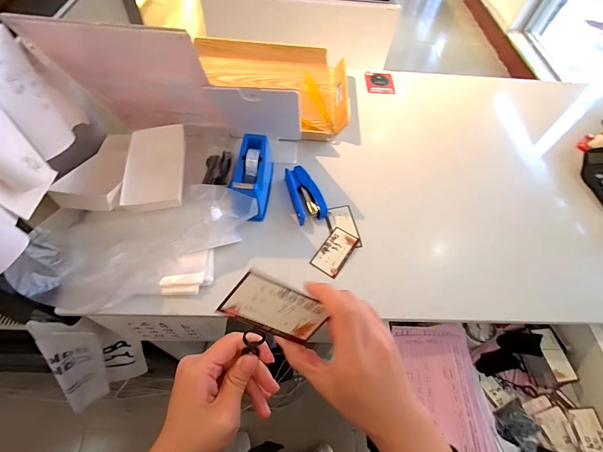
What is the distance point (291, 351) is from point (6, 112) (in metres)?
0.397

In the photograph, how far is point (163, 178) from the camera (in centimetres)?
53.0

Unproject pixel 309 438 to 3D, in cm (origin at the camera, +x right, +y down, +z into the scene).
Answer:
(2.6, 73.2, 105.0)

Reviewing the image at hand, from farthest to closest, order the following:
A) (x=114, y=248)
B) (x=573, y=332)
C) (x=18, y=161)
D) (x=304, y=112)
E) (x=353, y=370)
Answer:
(x=304, y=112) > (x=573, y=332) > (x=114, y=248) > (x=18, y=161) > (x=353, y=370)

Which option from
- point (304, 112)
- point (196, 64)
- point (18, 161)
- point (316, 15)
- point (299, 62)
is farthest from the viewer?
point (316, 15)

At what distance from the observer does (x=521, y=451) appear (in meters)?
0.480

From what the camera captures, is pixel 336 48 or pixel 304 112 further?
pixel 336 48

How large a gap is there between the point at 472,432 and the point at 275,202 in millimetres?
479

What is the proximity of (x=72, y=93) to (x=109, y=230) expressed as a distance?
0.721ft

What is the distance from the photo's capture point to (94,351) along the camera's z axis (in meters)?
0.597

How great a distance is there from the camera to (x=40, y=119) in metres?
0.377

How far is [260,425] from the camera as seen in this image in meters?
1.066

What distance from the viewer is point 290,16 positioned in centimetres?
194.3

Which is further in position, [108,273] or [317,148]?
[317,148]

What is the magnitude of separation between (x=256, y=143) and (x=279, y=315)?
1.177ft

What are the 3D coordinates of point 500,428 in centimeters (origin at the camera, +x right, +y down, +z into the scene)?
(32.1, 32.9, 49.4)

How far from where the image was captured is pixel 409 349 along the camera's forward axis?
514mm

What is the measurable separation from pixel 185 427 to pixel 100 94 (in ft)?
1.905

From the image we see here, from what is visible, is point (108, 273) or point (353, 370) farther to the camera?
point (108, 273)

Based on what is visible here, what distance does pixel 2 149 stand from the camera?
0.320 m

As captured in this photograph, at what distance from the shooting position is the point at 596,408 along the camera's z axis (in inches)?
19.52

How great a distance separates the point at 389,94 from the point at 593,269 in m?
0.603

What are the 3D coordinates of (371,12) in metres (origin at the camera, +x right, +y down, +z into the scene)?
(0.420, -1.278, 1.829)
